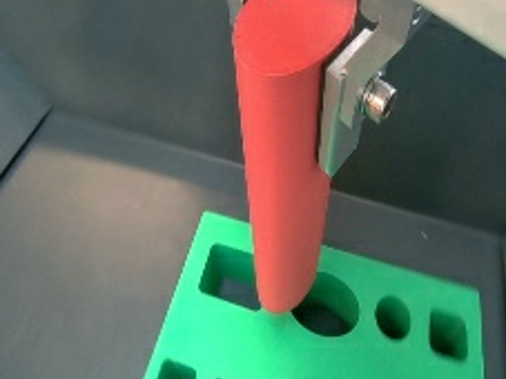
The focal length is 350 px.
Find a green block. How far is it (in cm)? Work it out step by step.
Location: (400, 364)
Endpoints: (159, 343), (480, 343)
Apparent size = 480 − 159 = 321 px
Real size ≈ 23.6 cm
Depth = focal length × real size / apparent size = 350 × 23.6 / 321 = 25.7 cm
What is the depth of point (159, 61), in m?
0.351
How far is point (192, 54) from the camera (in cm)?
33.7
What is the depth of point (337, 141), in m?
0.122
